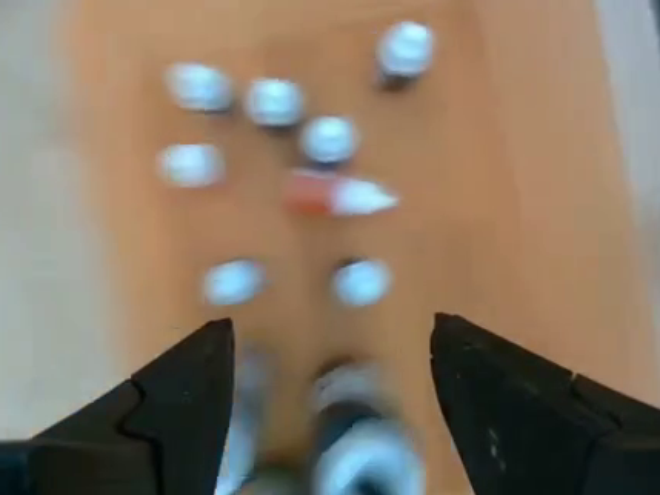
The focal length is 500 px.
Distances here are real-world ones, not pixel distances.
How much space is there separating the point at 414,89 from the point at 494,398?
174 mm

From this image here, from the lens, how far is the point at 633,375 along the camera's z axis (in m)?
0.24

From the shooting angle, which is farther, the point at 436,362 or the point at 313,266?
the point at 313,266

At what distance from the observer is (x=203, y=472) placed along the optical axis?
0.257 ft

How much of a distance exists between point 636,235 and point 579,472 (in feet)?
0.67

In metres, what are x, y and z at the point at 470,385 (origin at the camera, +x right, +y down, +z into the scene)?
(0.024, 0.024, 0.089)

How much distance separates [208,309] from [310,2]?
0.15 m

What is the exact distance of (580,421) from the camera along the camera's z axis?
0.211ft

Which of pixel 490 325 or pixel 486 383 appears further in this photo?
pixel 490 325

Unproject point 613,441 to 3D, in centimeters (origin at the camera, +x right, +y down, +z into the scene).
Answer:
(3.2, 2.2, 5.9)

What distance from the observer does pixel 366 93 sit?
22.6 cm

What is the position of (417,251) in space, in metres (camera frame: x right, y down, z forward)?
(0.039, 0.002, 0.230)

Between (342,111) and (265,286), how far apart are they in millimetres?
87

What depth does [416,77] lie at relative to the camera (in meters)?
0.23

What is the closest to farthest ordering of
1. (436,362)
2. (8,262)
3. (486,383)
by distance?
(486,383) < (436,362) < (8,262)

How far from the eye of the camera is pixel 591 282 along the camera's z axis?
235 mm

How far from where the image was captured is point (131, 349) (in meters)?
0.23

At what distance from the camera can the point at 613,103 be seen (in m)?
0.23

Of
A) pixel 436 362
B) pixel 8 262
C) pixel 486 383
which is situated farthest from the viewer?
pixel 8 262

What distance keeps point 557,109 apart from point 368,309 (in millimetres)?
123

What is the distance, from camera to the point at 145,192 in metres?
0.22

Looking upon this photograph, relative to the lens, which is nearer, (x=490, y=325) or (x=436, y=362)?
(x=436, y=362)

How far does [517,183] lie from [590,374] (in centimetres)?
9.3
